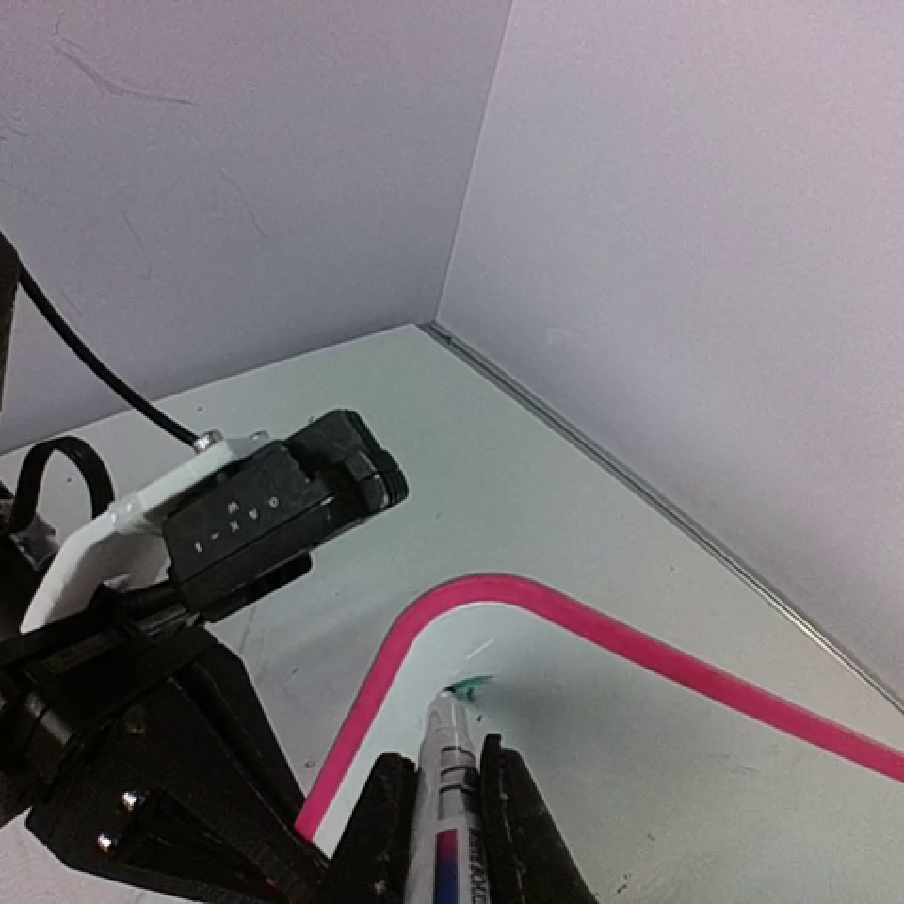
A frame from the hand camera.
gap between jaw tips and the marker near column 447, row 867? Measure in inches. 1.3 inches
